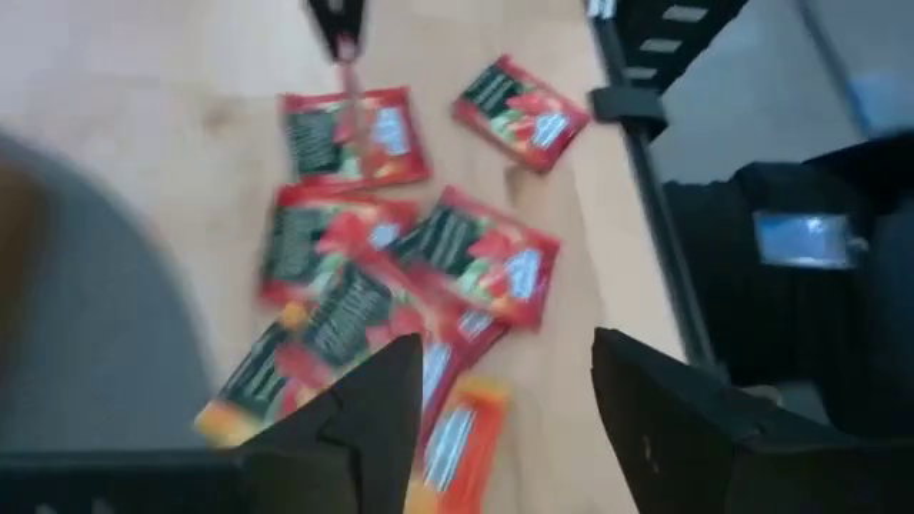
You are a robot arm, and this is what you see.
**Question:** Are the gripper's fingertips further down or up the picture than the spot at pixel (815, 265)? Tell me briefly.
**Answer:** In the picture, the gripper's fingertips appear further down.

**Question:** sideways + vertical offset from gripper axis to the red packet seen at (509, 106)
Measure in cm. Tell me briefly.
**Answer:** You'd move 2.0 centimeters right and 4.8 centimeters up.

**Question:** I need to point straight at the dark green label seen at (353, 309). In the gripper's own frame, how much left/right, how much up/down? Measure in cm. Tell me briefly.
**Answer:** Move 6.3 centimeters left and 4.2 centimeters down.

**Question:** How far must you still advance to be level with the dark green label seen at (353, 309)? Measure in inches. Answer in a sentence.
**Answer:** The dark green label seen at (353, 309) lies ahead of the gripper tips, along the gripper axis, by 4.2 inches.

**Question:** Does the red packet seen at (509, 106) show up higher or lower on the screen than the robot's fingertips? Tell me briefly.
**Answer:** In the picture, the red packet seen at (509, 106) appears higher than the robot's fingertips.

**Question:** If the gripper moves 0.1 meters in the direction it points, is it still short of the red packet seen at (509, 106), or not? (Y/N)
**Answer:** Y

